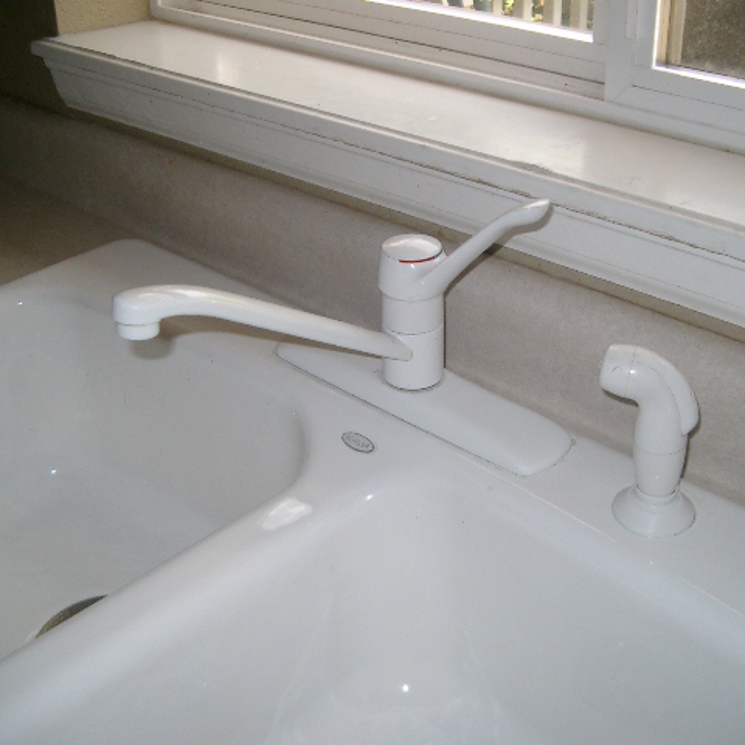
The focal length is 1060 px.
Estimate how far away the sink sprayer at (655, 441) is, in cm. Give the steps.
Edge pixels: (644, 348), (662, 537)
Actual span ~ 10.9 cm
Span in pixels = sqrt((662 - 644)**2 + (537 - 348)**2) = 190 px
Distance = focal length * actual span / span in pixels = 1060 * 10.9 / 190 = 60.8 cm
